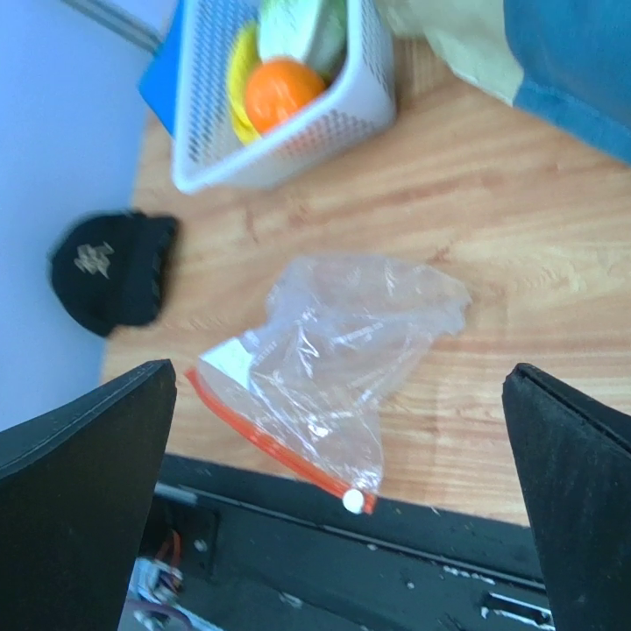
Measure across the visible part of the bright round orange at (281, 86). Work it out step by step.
True size ≈ 7.3 cm
Opposite edges: (246, 111), (308, 67)
Size in the image = √((308 - 246)² + (111 - 67)²) = 76 px
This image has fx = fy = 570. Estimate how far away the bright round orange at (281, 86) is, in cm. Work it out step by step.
Distance = focal length × true size / size in the image = 570 × 7.3 / 76 = 54.8 cm
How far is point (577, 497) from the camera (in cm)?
10.3
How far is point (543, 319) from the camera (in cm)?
40.8
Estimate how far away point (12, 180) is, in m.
0.802
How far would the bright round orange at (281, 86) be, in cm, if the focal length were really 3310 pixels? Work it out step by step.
Distance = focal length × true size / size in the image = 3310 × 7.3 / 76 = 317.9 cm
